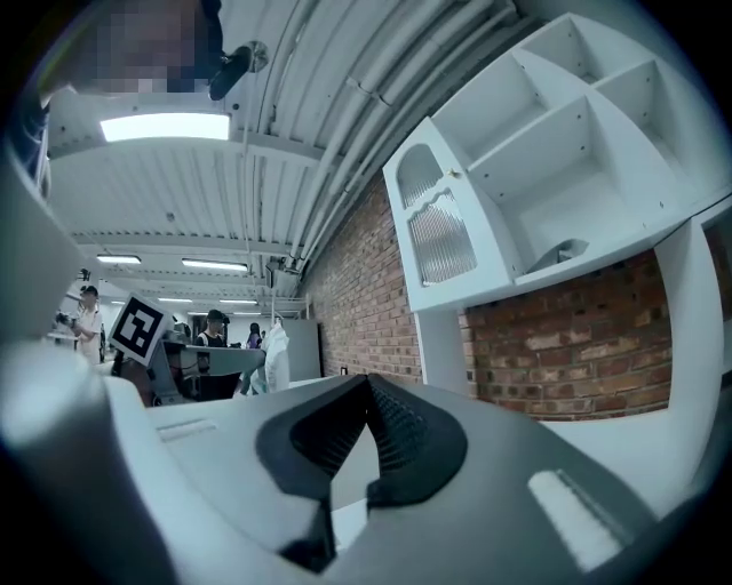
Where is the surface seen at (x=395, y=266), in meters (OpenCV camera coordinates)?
(0.165, -0.131, 1.089)

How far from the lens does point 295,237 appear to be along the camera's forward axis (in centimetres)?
203.5

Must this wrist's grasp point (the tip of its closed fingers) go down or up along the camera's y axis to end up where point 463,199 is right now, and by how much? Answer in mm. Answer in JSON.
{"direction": "up", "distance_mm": 274}

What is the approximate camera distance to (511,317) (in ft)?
1.678

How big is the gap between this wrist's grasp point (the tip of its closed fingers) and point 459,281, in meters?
0.371

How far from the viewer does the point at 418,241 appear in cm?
53.0

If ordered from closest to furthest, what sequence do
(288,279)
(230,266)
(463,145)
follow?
(463,145), (230,266), (288,279)

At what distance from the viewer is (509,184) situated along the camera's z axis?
395mm

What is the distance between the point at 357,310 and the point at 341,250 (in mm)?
737

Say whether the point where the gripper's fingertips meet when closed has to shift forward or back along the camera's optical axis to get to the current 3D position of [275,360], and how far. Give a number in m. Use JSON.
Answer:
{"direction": "forward", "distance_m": 0.067}

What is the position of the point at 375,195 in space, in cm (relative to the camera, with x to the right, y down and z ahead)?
(5.3, -75.1, 132.4)

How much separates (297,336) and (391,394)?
7.798ft

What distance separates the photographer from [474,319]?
0.640m

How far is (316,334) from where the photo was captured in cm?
230.5

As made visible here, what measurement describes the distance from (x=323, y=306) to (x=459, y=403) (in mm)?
2383

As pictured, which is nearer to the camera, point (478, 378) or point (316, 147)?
point (478, 378)

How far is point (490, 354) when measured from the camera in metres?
0.568

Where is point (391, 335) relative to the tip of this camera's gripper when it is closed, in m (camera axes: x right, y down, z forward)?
(0.151, 0.255, 0.976)

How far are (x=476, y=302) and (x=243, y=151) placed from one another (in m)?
1.846

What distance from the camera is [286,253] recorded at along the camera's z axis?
2785 mm

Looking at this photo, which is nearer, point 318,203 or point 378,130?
point 378,130

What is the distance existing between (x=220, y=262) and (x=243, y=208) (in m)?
1.198

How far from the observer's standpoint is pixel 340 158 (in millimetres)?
1426

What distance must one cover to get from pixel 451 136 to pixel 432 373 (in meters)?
0.846

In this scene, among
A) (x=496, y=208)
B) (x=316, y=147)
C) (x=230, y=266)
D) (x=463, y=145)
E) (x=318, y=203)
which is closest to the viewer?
(x=496, y=208)

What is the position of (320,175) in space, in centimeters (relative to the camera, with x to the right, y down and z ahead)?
(-40.2, -93.1, 126.5)

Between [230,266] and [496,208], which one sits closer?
[496,208]
